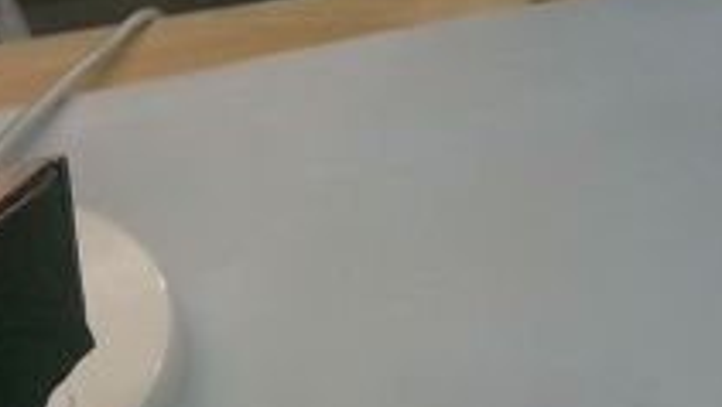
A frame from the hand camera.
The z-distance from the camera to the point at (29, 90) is 36.5 centimetres.
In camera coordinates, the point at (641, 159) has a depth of 35.4 centimetres.
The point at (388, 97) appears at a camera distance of 37.1 centimetres.
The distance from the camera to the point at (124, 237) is 23.6 centimetres.
